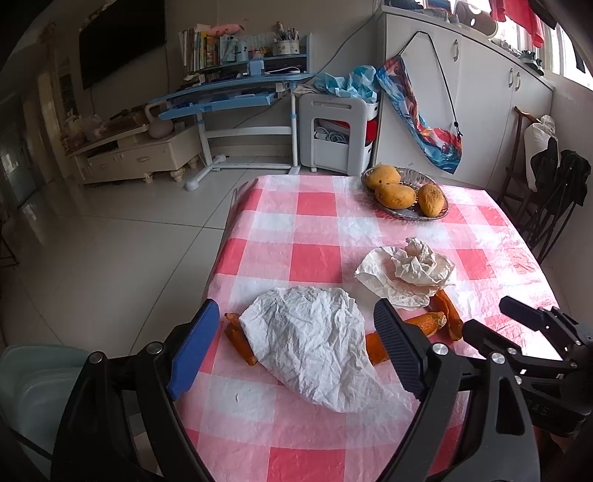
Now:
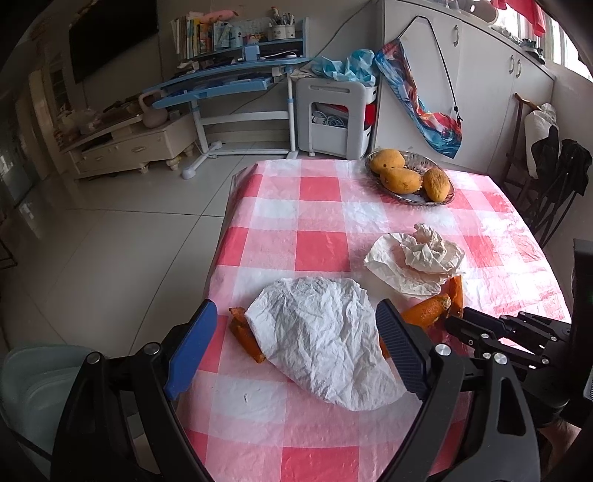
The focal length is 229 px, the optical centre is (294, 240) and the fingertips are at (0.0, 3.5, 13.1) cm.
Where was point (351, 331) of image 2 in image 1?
[338, 336]
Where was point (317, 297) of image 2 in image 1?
[307, 305]
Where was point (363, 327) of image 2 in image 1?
[350, 333]
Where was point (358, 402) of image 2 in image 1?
[344, 404]
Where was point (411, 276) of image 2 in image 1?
[401, 288]
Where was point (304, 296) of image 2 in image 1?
[295, 303]
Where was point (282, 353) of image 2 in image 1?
[272, 355]
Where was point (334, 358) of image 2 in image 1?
[322, 361]
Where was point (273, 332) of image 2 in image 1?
[265, 336]
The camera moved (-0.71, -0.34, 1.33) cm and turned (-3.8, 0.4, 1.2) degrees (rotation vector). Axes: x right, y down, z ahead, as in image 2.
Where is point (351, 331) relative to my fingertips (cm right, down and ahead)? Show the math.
In image 1: (338, 336)
Lens distortion: small
Without the rotation = (338, 336) rotated by (3.8, -0.4, -1.2) degrees = (337, 318)
Shift in x = 337 - 351 = -14 px
Pixels from centre = 337 - 294 = 43 px
Depth = (focal length × move right - pixels from centre × move ahead) / shift = (229 × (-0.71) - 43 × 1.33) / (-14) = (-162.59 - 57.19) / (-14) = -219.78 / (-14) = 15.7 cm
Right of the camera ≈ 4.2 cm
Down from the camera ≈ 6.7 cm
Offset = (right, down, depth) - fingertips = (4.2, 6.7, 15.7) - (0.0, 3.5, 13.1) = (4.2, 3.2, 2.6) cm
Is that point where the fingertips would close? no
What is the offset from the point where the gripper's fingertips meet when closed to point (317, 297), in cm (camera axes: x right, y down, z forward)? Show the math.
In image 1: (307, 305)
Lens distortion: small
Without the rotation = (307, 305) rotated by (3.8, -0.4, -1.2) degrees = (306, 289)
Shift in x = 306 - 317 = -11 px
Pixels from centre = 306 - 294 = 12 px
Depth = (focal length × move right - pixels from centre × move ahead) / shift = (229 × (-0.71) - 12 × 1.33) / (-11) = (-162.59 - 15.96) / (-11) = -178.55 / (-11) = 16.2 cm
Right of the camera = (x - centre x) × depth / focal length = (317 - 294) × 16.2 / 229 = 1.6 cm
Down from the camera = (y - centre y) × depth / focal length = (297 - 240) × 16.2 / 229 = 4.0 cm
Offset = (right, down, depth) - fingertips = (1.6, 4.0, 16.2) - (0.0, 3.5, 13.1) = (1.6, 0.5, 3.1) cm
Is that point where the fingertips would close? no
